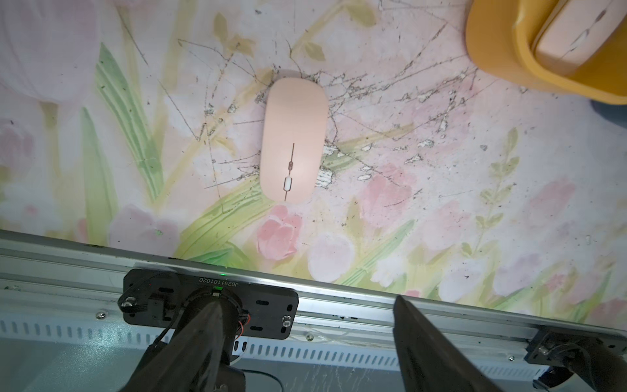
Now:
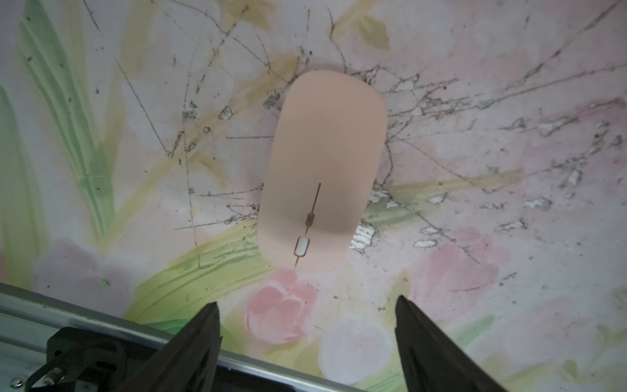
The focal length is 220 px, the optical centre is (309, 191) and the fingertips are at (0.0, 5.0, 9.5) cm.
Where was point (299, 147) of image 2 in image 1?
[279, 124]
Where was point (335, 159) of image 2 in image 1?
[300, 128]
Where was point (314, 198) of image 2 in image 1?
[291, 152]
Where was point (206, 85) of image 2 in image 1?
[218, 92]
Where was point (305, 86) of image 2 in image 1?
[279, 88]
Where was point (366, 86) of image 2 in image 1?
[314, 84]
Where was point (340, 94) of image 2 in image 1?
[299, 91]
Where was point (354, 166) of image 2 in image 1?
[312, 131]
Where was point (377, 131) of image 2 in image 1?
[322, 110]
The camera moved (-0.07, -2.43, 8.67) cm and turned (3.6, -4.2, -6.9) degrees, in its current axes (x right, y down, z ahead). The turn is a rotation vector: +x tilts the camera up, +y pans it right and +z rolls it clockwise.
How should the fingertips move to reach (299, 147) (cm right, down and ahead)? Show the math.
In image 1: (279, 124)
Lens distortion: small, but non-square pixels can throw off triangulation
Depth ~ 10.9 cm
Right of the camera ~ -0.5 cm
Down from the camera ~ -2.0 cm
From the fingertips = (right, down, depth) - fingertips = (-0.5, -2.0, 10.9) - (0.0, 5.0, 9.5) = (-0.5, -7.0, 1.4) cm
If I closed now, would that point be between the fingertips? no
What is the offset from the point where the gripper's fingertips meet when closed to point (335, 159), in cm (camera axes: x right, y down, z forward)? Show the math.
In image 1: (300, 128)
Lens distortion: small, but non-square pixels can throw off triangulation
Depth ~ 10.9 cm
Right of the camera = (x - centre x) * depth / focal length = (335 - 309) * 10.9 / 220 = 1.3 cm
Down from the camera = (y - centre y) * depth / focal length = (159 - 191) * 10.9 / 220 = -1.6 cm
From the fingertips = (right, down, depth) - fingertips = (1.3, -1.6, 10.9) - (0.0, 5.0, 9.5) = (1.3, -6.6, 1.4) cm
If I closed now, would that point be between the fingertips? no
